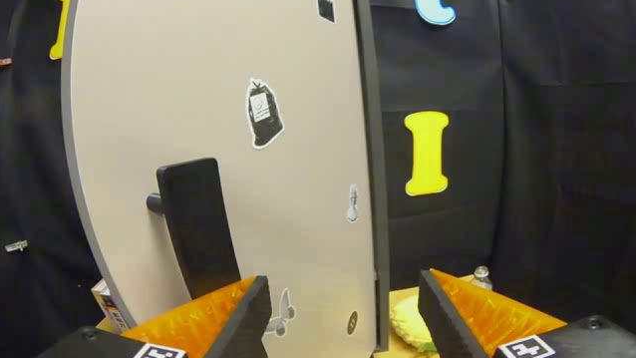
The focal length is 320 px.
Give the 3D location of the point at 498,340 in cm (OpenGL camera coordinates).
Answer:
(5.7, -6.5, -8.1)

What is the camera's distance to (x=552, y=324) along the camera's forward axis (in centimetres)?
7.9

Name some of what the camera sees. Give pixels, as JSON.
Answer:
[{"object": "cabinet door", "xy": [213, 98]}]

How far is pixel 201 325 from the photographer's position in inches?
4.07

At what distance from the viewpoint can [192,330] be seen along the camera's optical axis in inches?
3.88

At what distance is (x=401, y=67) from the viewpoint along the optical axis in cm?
90.8

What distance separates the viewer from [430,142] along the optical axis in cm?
97.2

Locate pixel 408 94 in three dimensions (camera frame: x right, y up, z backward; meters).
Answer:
(0.278, 0.295, -0.930)

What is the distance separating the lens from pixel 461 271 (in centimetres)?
108.9

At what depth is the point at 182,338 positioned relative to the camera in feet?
0.304

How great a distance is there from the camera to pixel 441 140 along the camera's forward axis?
0.970 m
